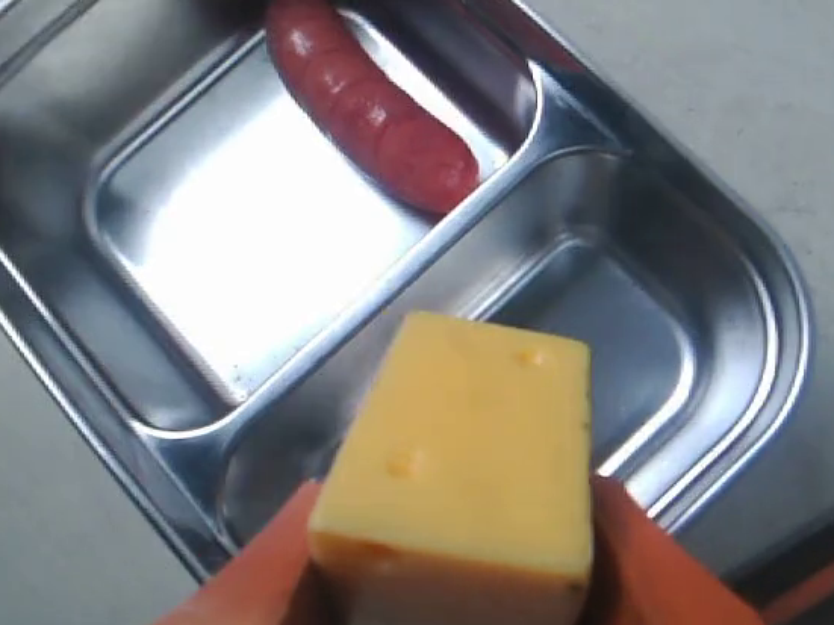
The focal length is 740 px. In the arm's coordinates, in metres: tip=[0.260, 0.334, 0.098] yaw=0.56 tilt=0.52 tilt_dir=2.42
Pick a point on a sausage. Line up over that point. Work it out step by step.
Sausage: pixel (370, 106)
Spot straight below the gripper: (462, 530)
Error right in the image ~ -0.041 m
Error up in the image ~ 0.112 m
Image right, in the arm's axes = (cos(yaw), sin(yaw)) = (cos(0.56), sin(0.56)) = (0.847, 0.531)
Image up, in the arm's axes = (-sin(yaw), cos(yaw)) = (-0.531, 0.847)
Move = error right * image right + error up * image up = -0.041 * (0.847, 0.531) + 0.112 * (-0.531, 0.847) = (-0.094, 0.073) m
New position = tip + move = (0.260, 0.334) + (-0.094, 0.073) = (0.166, 0.407) m
Length of the move = sqrt((-0.094)**2 + 0.073**2) = 0.119 m
Already lined up (within 0.02 m)? 0.119 >= 0.02, so no
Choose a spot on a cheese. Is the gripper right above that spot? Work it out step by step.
Cheese: pixel (468, 439)
Spot straight below the gripper: (462, 530)
Error right in the image ~ 0.005 m
Error up in the image ~ 0.015 m
Image right, in the arm's axes = (cos(yaw), sin(yaw)) = (cos(0.56), sin(0.56)) = (0.847, 0.531)
Image up, in the arm's axes = (-sin(yaw), cos(yaw)) = (-0.531, 0.847)
Move = error right * image right + error up * image up = 0.005 * (0.847, 0.531) + 0.015 * (-0.531, 0.847) = (-0.004, 0.015) m
New position = tip + move = (0.260, 0.334) + (-0.004, 0.015) = (0.256, 0.349) m
Length of the move = sqrt((-0.004)**2 + 0.015**2) = 0.016 m
Lined up (within 0.02 m)? 0.016 < 0.02, so yes
